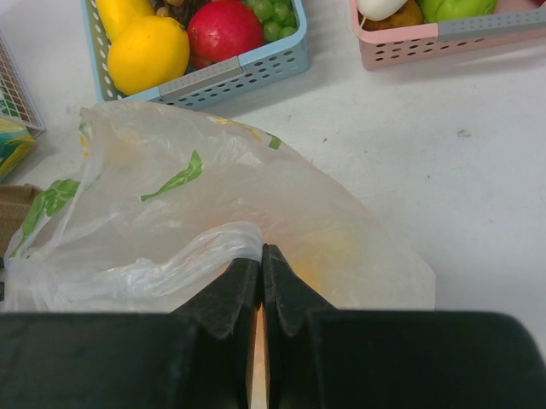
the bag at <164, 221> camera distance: 19.6 cm
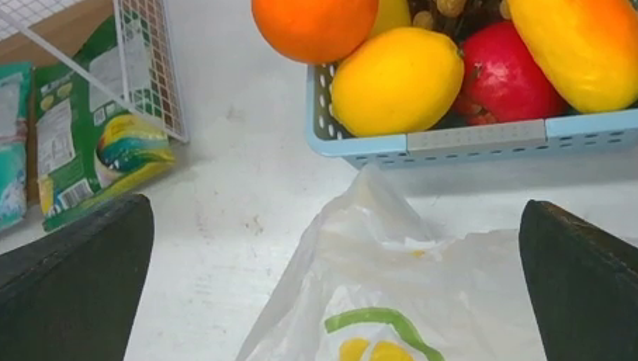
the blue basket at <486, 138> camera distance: 34.3 cm
